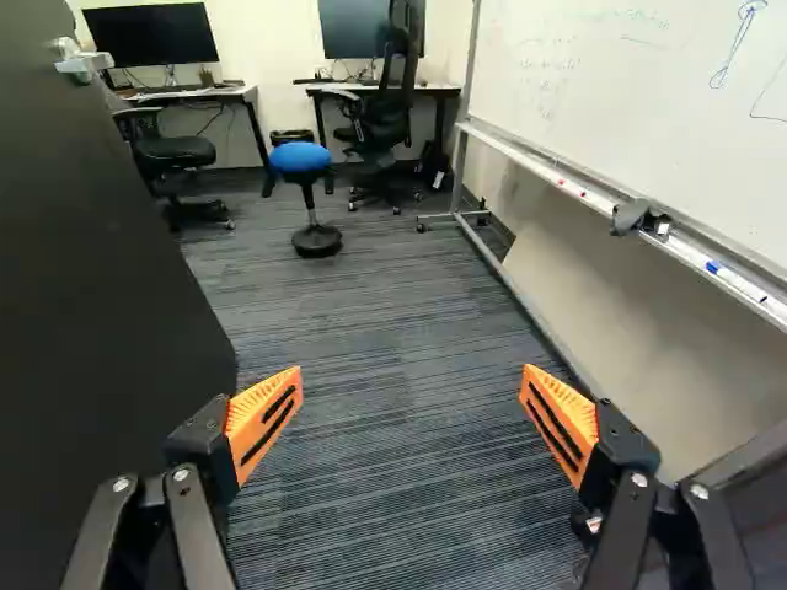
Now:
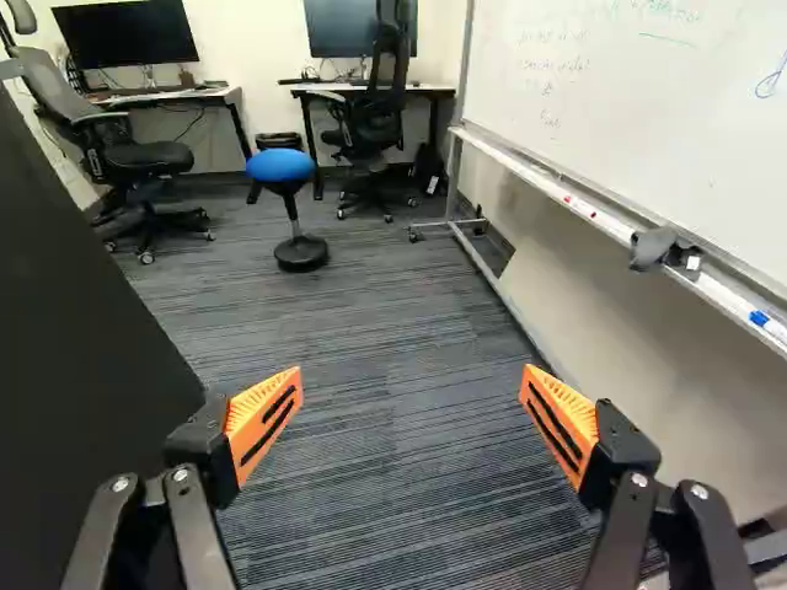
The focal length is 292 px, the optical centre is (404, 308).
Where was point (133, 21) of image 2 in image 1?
[158, 23]
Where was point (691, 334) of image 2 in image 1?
[668, 296]
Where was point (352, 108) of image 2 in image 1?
[363, 106]
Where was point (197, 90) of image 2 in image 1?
[216, 88]
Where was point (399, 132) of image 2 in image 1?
[407, 129]
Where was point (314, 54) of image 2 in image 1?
[327, 55]
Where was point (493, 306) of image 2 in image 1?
[496, 288]
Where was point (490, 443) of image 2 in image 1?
[493, 401]
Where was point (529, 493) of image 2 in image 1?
[529, 441]
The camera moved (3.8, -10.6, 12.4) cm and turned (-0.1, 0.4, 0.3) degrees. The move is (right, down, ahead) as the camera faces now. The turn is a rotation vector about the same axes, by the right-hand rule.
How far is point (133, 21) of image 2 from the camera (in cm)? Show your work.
In image 1: (158, 23)
Lens distortion: too large to triangulate
Estimated depth ≈ 187.0 cm
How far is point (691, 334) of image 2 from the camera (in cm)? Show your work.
In image 1: (668, 296)
Lens distortion: small
Corrected for the turn = (668, 296) rotated by (0.1, -0.4, -0.3) degrees = (664, 294)
Disparity in y = 294 - 334 = -40 px
Pixels from centre = 294 - 308 = -14 px
Depth = (focal length * move down - pixels from centre * move ahead) / disparity = (292 * (-10.6) - (-14) * 12.4) / (-40) = (-3095.2 - (-173.6)) / (-40) = -2921.6 / (-40) = 73.0 cm
